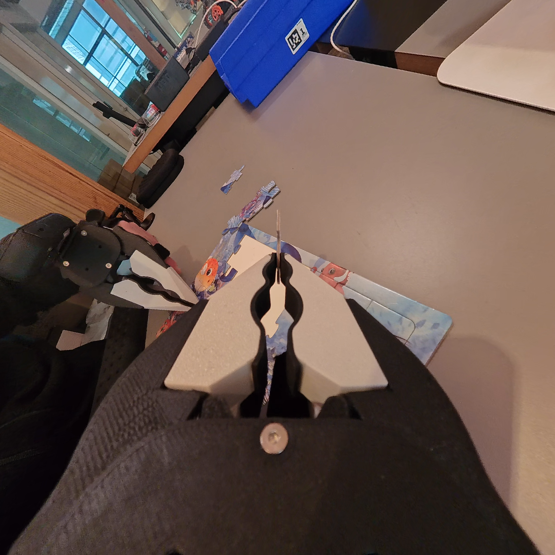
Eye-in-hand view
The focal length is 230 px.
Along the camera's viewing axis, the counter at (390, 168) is 22.2 cm out.
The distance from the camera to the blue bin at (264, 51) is 44.0 cm.
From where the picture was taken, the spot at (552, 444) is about 10.4 cm away.
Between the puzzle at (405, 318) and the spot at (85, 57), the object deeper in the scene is the spot at (85, 57).
